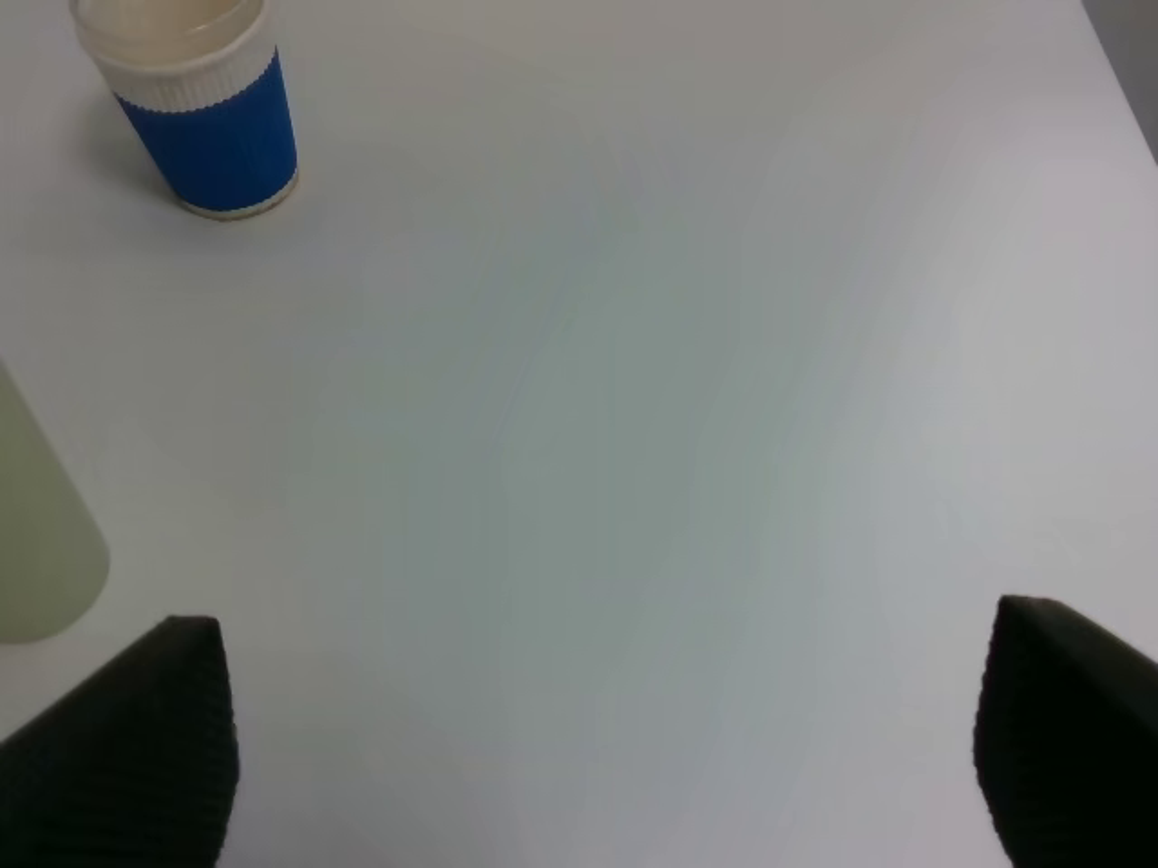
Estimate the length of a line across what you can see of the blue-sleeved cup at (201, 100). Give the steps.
Actual span ≈ 6.2 cm
Edges: (127, 114), (282, 86)
Span in pixels = sqrt((282 - 127)^2 + (114 - 86)^2) = 158 px
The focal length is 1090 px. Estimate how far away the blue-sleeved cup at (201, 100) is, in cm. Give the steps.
Depth = focal length * actual span / span in pixels = 1090 * 6.2 / 158 = 42.8 cm
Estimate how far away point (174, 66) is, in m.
0.410
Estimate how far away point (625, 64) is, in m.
0.550
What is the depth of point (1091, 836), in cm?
10.2
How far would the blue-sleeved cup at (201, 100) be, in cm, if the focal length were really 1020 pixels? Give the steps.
Depth = focal length * actual span / span in pixels = 1020 * 6.2 / 158 = 40.0 cm
